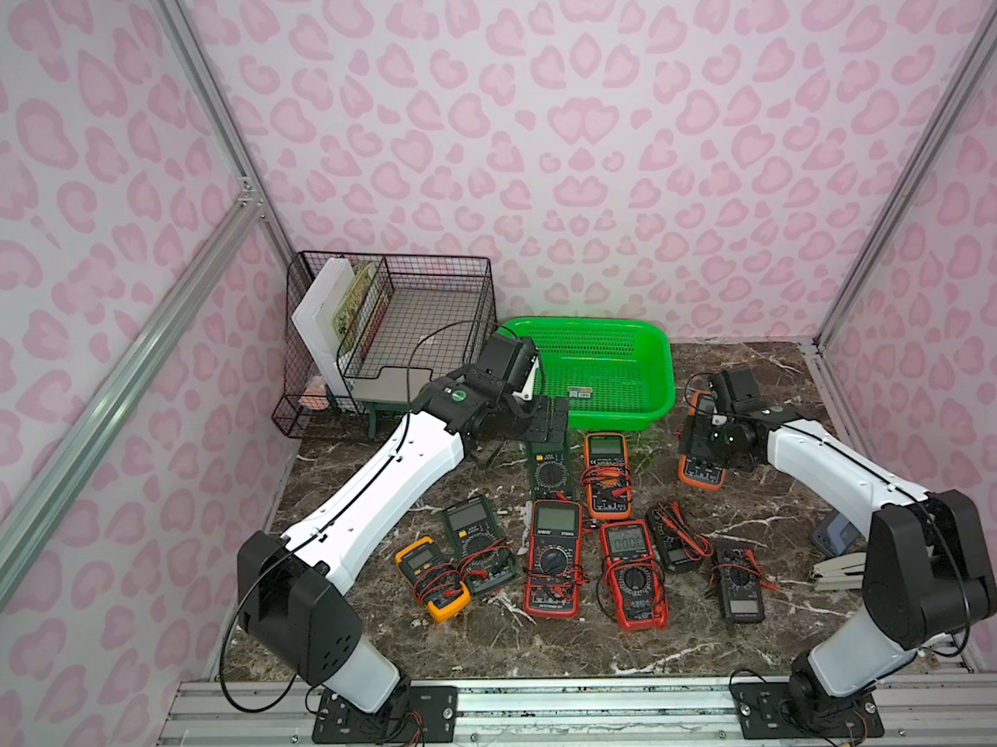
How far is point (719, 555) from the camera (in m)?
0.852
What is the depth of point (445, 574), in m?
0.844
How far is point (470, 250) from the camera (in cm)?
108.1
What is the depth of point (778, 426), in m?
0.641
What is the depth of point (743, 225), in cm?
103.5
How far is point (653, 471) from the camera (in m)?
1.011
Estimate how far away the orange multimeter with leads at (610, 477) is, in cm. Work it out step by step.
Opposite edges: (610, 433), (610, 521)
Real size ≈ 17.2 cm
Size in the image = 521 - 433 = 88 px
Focal length ≈ 520 px
Distance = focal length · real size / size in the image = 520 · 17.2 / 88 = 101.6 cm
